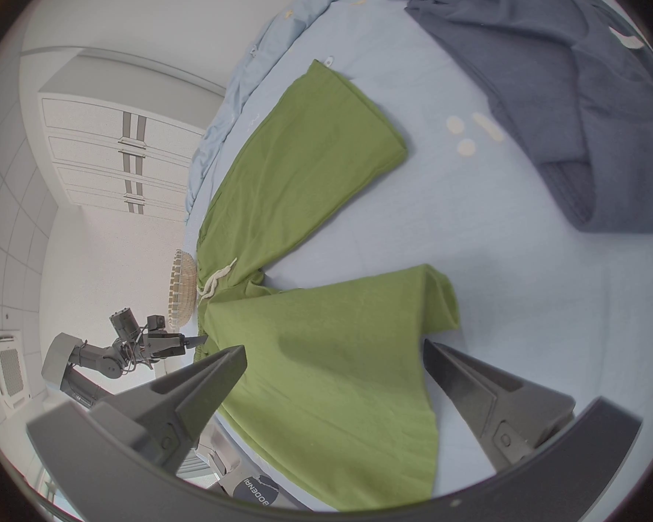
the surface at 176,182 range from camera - 141.6 cm
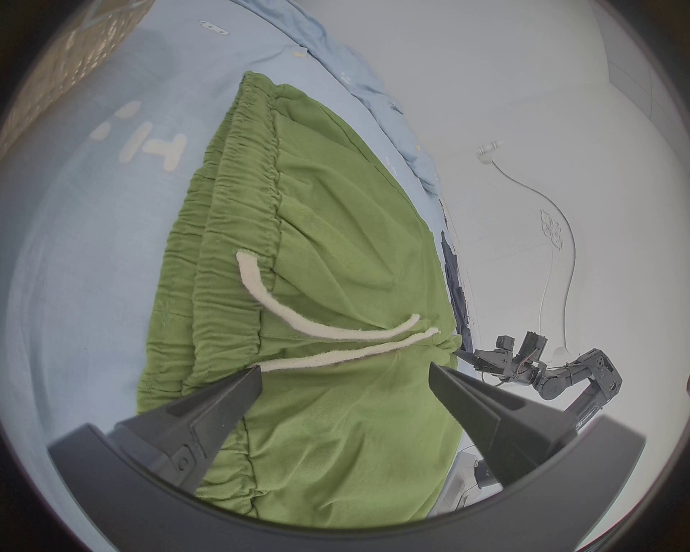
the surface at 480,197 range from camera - 89.7 cm
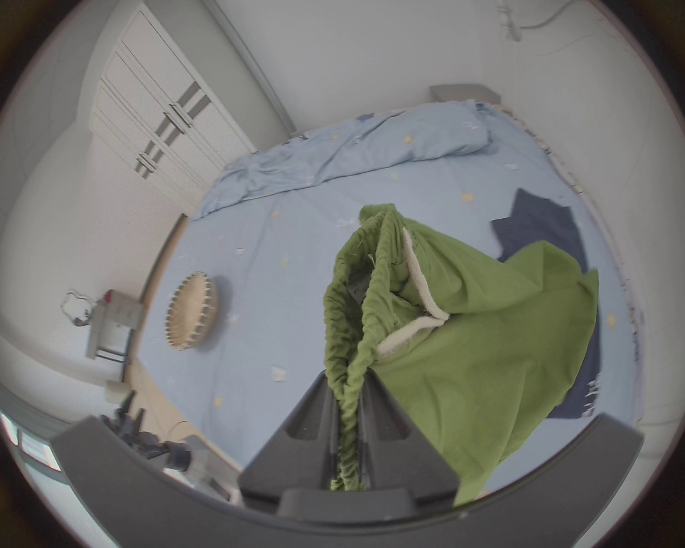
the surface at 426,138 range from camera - 46.9 cm
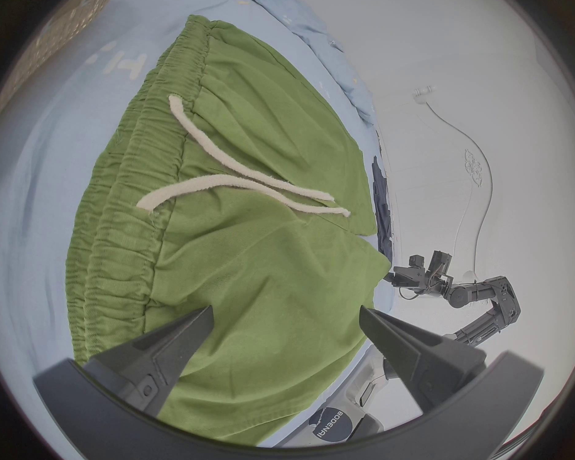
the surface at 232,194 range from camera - 9.7 cm
